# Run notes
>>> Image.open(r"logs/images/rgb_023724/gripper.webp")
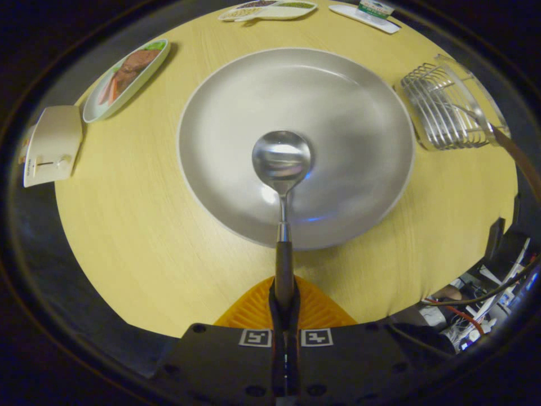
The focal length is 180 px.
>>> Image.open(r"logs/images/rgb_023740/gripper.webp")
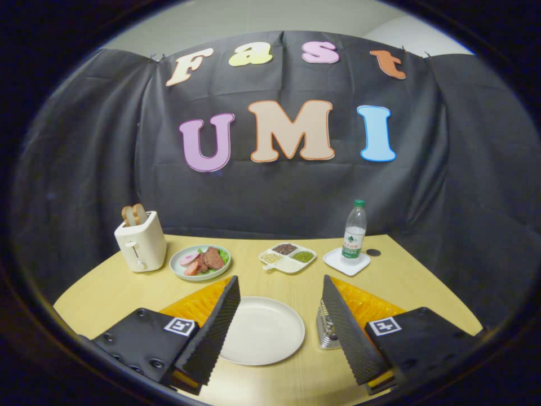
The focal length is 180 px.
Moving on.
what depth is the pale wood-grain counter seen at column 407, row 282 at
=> 37.5 centimetres.
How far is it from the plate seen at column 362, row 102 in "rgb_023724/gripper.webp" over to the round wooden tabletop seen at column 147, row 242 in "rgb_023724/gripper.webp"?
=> 30.9 centimetres.
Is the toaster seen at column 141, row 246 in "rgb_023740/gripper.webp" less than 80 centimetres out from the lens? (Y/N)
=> Y.
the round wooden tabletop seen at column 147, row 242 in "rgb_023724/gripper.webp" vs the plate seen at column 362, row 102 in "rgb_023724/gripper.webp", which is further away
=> The round wooden tabletop.
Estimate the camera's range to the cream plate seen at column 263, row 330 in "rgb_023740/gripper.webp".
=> 27.9 centimetres.
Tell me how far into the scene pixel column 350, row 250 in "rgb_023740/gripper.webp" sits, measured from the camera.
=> 51.7 centimetres.
